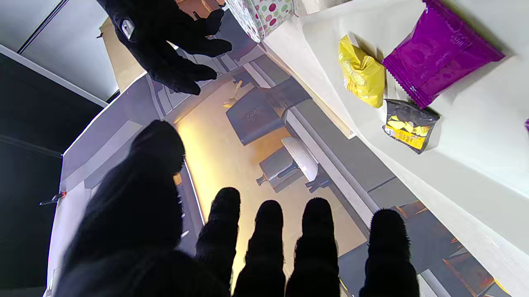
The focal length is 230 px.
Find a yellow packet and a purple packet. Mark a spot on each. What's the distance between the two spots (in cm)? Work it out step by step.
Yellow packet: at (363, 74), depth ≈ 25.0 cm
Purple packet: at (442, 50), depth ≈ 15.5 cm
Gap in the image plane ≈ 1.9 cm
Depth gap = 25.0 - 15.5 = 9.5 cm
Straight-line distance = √(gap in the image plane² + depth gap²) = √(1.9² + 9.5²) = 9.7 cm
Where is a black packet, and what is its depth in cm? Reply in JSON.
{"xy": [409, 126], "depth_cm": 25.1}
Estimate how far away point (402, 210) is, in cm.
46.0
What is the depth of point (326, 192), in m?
0.53
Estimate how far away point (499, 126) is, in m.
0.17
